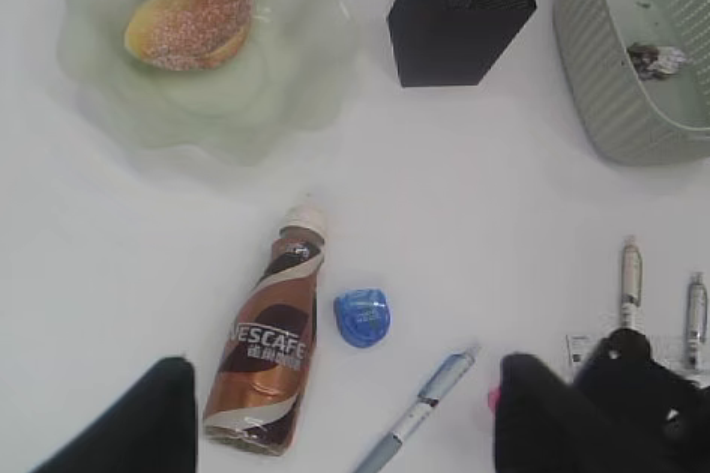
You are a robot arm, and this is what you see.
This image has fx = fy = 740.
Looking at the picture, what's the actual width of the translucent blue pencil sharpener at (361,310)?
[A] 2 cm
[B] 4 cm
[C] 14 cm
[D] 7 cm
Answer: [B] 4 cm
